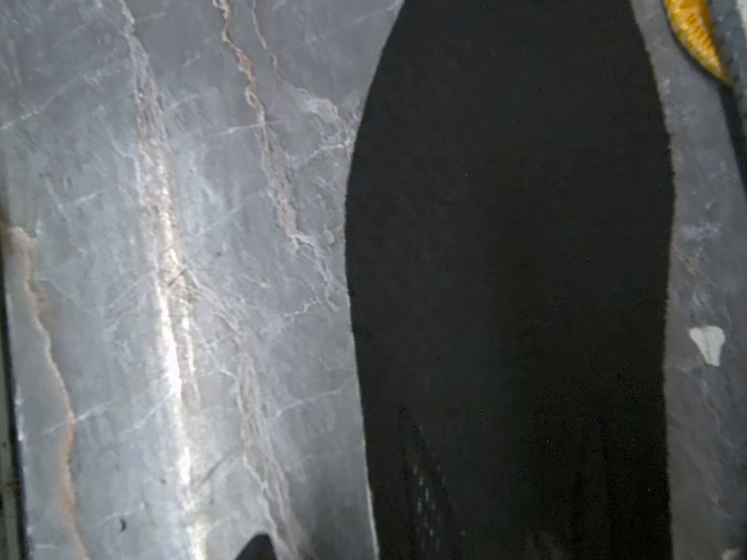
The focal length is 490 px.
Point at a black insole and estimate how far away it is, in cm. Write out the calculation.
Location: (509, 206)
Endpoints: (353, 323), (664, 318)
Apparent size = √((664 − 353)² + (323 − 318)²) = 311 px
True size ≈ 7.8 cm
Depth = focal length × true size / apparent size = 490 × 7.8 / 311 = 12.3 cm
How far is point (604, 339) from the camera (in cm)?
11.9
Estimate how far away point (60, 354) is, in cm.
11.4
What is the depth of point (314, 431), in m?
0.116
